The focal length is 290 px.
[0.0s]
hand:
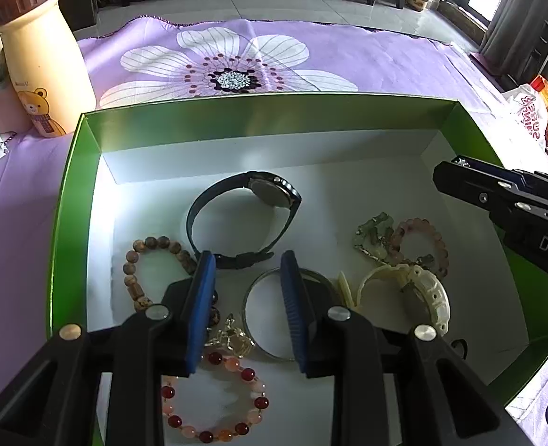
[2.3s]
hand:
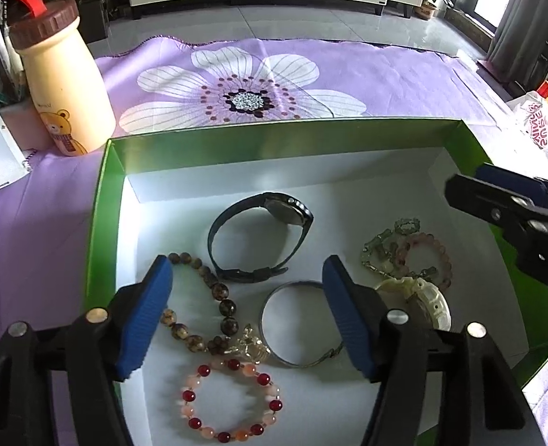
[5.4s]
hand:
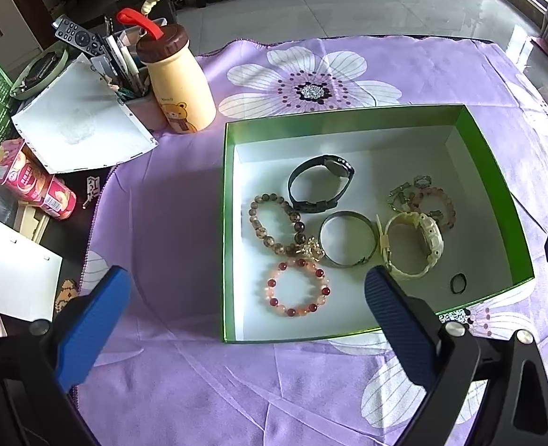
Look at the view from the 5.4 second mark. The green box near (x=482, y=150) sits 24.6 centimetres from the camera.
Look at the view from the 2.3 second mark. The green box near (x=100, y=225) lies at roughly 12.9 centimetres from the camera.
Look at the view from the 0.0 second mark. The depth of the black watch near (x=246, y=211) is 19.6 centimetres.
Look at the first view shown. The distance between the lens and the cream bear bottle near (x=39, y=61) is 13.7 centimetres.
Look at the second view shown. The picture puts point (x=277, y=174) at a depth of 21.3 centimetres.
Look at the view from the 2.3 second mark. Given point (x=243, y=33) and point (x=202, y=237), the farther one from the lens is point (x=243, y=33).
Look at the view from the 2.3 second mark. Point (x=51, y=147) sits 22.5 centimetres from the camera.
